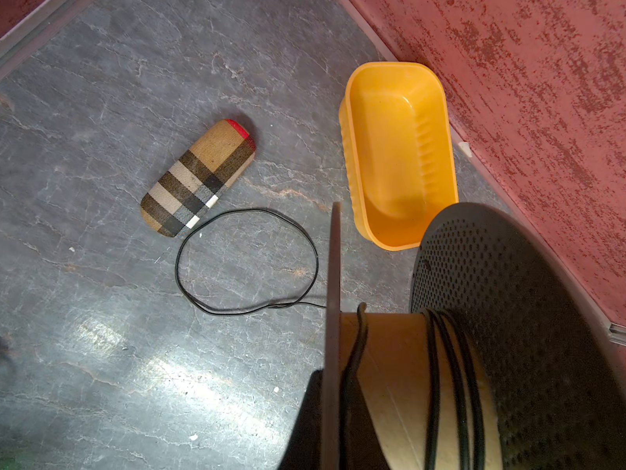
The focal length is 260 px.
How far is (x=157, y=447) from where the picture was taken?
1.170ft

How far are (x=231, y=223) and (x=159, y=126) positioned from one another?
14.3 cm

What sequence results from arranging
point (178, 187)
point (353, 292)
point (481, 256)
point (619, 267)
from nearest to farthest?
point (481, 256) → point (178, 187) → point (353, 292) → point (619, 267)

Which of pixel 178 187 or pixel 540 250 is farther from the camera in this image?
pixel 178 187

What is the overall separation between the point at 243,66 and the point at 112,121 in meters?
0.18

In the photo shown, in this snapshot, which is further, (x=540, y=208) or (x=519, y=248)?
(x=540, y=208)

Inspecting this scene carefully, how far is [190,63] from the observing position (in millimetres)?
360

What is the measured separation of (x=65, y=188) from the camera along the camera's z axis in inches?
12.97

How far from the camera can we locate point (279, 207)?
391mm

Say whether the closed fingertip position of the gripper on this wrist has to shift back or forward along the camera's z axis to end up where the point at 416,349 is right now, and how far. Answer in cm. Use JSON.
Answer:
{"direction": "forward", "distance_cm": 1.9}

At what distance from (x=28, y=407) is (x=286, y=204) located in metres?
0.37

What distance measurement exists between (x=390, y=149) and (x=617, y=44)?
0.27 m

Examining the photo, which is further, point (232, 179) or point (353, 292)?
point (353, 292)

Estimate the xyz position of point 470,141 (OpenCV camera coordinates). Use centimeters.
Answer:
(30.3, -16.7, 48.3)

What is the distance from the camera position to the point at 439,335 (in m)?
0.12

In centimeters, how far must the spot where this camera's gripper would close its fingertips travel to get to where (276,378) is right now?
33.8

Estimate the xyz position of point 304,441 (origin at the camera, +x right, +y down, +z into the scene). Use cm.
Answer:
(-0.2, 4.7, 6.5)

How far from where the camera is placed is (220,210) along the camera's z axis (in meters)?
0.37

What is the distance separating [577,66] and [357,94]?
0.27 metres

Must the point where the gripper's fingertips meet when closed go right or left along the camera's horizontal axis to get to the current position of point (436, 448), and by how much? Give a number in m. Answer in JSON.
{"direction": "right", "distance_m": 0.039}

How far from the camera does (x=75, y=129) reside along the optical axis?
331 millimetres

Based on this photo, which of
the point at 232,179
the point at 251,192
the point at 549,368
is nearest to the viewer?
the point at 549,368

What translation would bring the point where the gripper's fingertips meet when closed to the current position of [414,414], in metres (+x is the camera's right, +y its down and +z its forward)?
(0.033, 0.014, 0.005)

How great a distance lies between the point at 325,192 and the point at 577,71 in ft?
1.12

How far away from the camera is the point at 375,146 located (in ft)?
1.39

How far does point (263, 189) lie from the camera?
0.39 meters

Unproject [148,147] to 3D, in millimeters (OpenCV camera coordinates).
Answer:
(-205, -103, 350)
